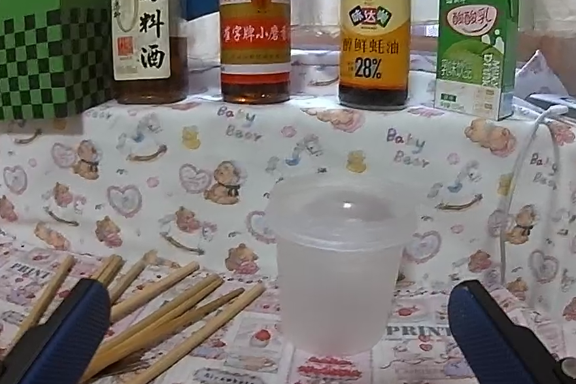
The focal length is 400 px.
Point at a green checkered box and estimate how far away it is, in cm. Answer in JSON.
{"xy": [29, 45], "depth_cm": 28.0}
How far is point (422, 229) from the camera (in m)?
0.314
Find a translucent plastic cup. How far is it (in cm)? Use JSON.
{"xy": [336, 267], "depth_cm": 21.7}
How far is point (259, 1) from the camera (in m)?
0.303
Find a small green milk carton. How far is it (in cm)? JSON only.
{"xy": [476, 52], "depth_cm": 28.9}
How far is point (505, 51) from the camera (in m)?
0.271
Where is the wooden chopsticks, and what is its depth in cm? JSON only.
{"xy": [153, 313], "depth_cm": 27.7}
